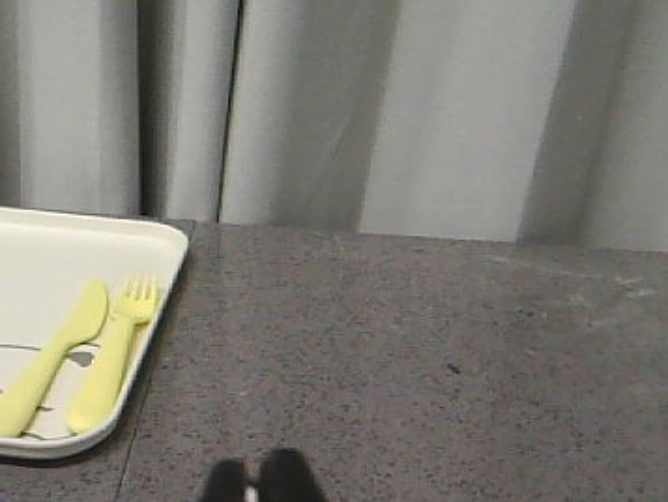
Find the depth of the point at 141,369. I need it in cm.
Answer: 50.3cm
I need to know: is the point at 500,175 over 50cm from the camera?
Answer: yep
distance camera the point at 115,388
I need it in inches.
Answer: 18.2in
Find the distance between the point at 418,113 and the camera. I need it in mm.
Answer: 708mm
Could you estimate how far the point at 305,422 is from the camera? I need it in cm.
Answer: 47.6cm
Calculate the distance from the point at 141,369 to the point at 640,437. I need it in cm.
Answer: 26.8cm
